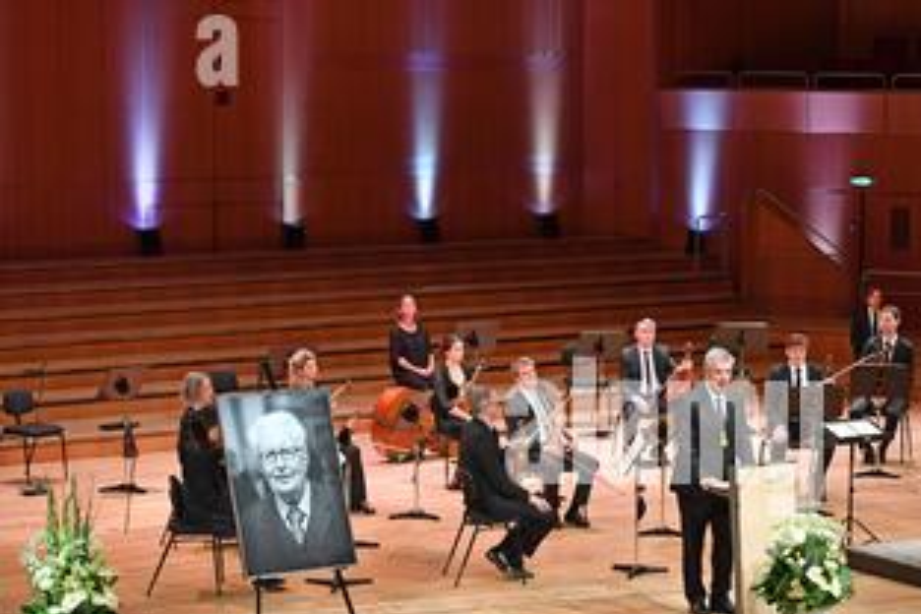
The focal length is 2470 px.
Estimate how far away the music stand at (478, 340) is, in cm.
1542.2
